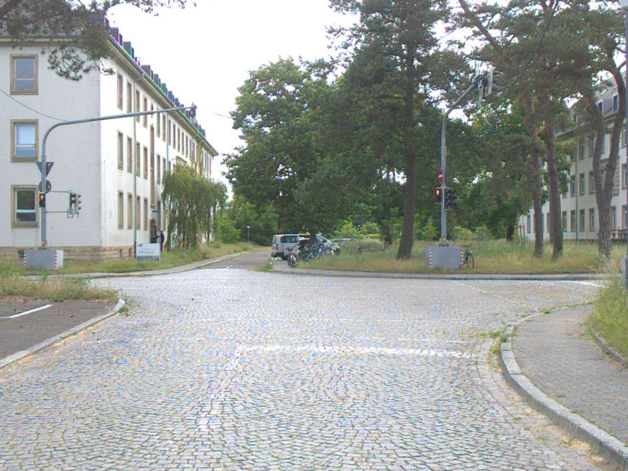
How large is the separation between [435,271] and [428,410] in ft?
95.5

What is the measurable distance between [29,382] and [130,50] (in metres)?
53.7

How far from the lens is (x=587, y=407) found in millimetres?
7831

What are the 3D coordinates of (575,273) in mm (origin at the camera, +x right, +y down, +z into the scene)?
(10566, 1448, 35453)

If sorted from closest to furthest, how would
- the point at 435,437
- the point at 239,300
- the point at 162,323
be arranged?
the point at 435,437 < the point at 162,323 < the point at 239,300

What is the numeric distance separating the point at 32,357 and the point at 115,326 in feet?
13.0

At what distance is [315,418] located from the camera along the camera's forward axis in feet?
25.0

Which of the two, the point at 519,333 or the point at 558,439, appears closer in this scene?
the point at 558,439

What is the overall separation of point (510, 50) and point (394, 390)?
31.3 meters

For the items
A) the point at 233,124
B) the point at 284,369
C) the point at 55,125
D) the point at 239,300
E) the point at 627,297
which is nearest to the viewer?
the point at 284,369

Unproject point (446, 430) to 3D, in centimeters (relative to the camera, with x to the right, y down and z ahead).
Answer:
(108, 151, 714)

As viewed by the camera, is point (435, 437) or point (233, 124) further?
point (233, 124)

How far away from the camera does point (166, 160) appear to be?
7253 centimetres

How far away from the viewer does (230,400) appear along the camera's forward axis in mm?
8353

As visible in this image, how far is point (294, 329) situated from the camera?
14.9 m

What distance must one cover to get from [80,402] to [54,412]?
1.62 feet

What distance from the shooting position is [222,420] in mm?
7500

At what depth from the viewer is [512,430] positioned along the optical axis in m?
7.31

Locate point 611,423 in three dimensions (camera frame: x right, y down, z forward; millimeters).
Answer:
(2397, 1444, 7070)

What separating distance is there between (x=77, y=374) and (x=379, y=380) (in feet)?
11.8

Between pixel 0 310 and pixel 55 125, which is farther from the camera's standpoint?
pixel 55 125

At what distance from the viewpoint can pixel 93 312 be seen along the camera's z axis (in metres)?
18.5

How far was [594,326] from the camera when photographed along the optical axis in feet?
45.8
